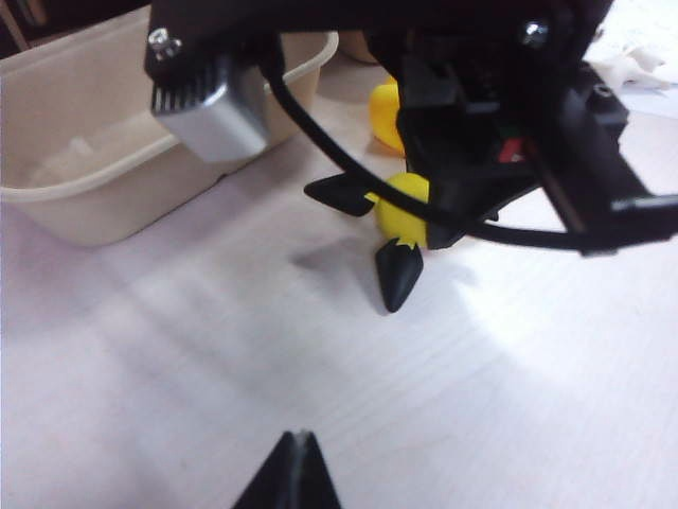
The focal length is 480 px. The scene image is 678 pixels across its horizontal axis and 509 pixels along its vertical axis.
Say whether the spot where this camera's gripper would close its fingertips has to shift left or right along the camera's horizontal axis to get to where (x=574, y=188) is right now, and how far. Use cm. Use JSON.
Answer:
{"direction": "right", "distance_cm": 5.4}

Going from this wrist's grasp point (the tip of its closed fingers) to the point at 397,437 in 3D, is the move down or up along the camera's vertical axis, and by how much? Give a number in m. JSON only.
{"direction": "down", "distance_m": 0.023}

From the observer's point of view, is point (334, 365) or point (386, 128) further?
point (386, 128)

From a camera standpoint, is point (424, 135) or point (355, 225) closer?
point (424, 135)

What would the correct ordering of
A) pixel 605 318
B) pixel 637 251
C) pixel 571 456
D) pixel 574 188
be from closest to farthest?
pixel 574 188, pixel 571 456, pixel 605 318, pixel 637 251

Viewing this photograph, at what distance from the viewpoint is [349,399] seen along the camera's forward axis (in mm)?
170

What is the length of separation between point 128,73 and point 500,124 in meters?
0.223

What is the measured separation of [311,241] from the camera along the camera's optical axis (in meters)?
0.218

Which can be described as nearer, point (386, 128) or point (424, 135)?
point (424, 135)

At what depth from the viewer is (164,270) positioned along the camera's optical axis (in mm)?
207

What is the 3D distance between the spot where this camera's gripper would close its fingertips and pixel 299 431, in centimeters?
7.2

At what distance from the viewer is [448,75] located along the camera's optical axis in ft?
0.420

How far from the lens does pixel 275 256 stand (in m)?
0.212

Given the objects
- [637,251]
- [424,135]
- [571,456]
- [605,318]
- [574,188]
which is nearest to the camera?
[574,188]

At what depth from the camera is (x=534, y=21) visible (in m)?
0.106

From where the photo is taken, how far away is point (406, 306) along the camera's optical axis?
0.195m

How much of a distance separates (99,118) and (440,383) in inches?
8.74

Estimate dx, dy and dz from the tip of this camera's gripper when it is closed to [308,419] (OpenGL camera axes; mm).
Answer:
(-4, -18, -71)

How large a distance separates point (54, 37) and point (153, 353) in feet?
0.585

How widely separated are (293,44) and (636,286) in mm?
207

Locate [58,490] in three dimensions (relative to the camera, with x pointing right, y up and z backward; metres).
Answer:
(-0.091, -0.074, -0.151)

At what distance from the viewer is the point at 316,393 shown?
0.171 m

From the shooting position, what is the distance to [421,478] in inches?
6.04

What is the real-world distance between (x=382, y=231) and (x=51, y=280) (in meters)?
0.143

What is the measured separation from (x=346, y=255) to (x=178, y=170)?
0.264 feet

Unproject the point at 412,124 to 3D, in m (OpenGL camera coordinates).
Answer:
(0.016, 0.033, -0.122)

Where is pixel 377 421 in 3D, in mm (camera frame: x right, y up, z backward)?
(10, -57, -165)
